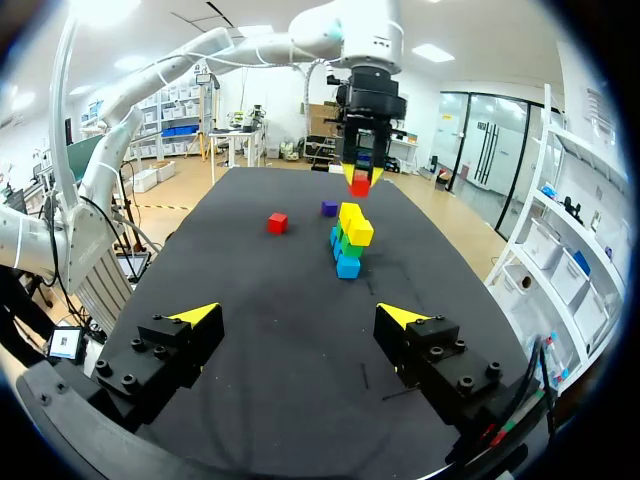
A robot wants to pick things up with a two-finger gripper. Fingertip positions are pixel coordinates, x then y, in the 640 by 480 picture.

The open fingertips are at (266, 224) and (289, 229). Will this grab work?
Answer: Yes

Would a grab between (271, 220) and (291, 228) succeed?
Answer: Yes

